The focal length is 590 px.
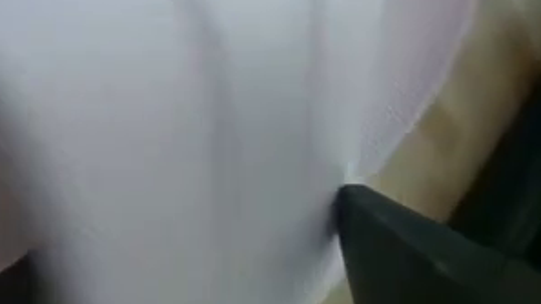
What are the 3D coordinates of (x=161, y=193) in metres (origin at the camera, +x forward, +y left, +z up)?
(0.084, 0.016, -0.006)

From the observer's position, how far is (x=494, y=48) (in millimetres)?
210

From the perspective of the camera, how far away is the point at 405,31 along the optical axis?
0.144 metres

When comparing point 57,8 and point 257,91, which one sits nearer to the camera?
point 57,8

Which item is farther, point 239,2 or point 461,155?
point 461,155

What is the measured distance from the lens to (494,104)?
0.736ft

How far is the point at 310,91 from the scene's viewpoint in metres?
0.106

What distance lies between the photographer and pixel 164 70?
79 millimetres

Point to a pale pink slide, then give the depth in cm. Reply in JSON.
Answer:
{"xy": [75, 111], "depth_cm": 7.1}

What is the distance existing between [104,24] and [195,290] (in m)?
0.047

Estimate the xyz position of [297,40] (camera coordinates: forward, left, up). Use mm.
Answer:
(100, -4, 19)

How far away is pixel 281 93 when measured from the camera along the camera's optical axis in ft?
0.325

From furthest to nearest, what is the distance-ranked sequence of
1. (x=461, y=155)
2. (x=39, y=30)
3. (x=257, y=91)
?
1. (x=461, y=155)
2. (x=257, y=91)
3. (x=39, y=30)

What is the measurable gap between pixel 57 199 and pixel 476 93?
0.174m

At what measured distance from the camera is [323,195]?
0.386ft

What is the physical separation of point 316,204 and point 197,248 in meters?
0.031

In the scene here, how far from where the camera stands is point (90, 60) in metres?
0.072

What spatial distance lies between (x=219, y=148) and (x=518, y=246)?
186mm
